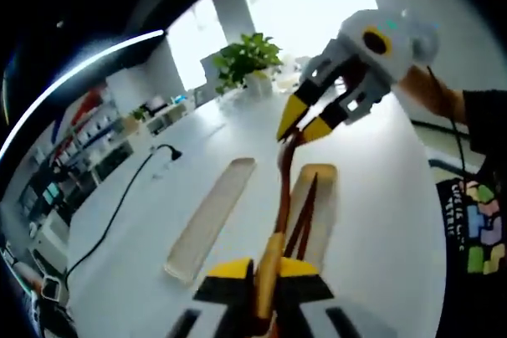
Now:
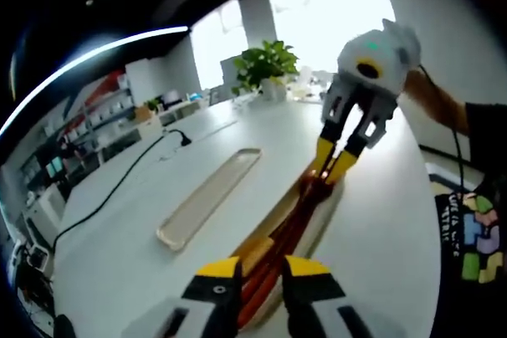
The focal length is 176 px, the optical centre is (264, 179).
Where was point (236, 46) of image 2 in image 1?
[214, 42]
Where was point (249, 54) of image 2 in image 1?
[229, 51]
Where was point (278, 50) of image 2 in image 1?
[258, 43]
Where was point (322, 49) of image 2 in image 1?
[302, 35]
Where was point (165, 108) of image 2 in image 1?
[151, 115]
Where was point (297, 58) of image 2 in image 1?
[279, 48]
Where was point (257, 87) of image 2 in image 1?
[241, 83]
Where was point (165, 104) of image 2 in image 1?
[151, 111]
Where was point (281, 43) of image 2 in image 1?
[260, 35]
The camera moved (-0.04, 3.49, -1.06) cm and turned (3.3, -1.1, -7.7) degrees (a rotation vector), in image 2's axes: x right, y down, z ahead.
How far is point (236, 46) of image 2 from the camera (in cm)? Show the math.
Same point in image 1: (214, 42)
Lens distortion: too large to triangulate
Depth by eye ≈ 245.8 cm
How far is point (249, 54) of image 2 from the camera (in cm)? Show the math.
Same point in image 1: (229, 51)
Lens distortion: too large to triangulate
Depth by eye ≈ 78.4 cm
